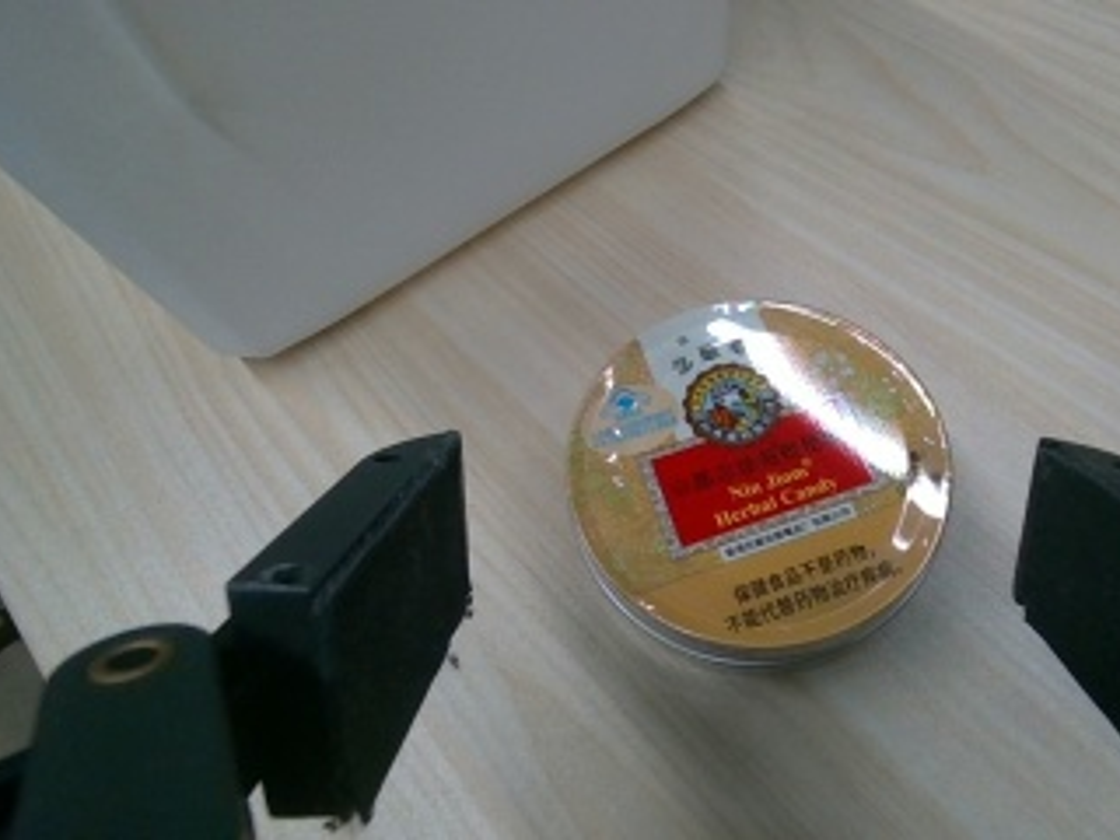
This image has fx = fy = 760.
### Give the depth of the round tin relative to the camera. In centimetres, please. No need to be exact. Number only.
14

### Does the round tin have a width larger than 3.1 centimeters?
Yep

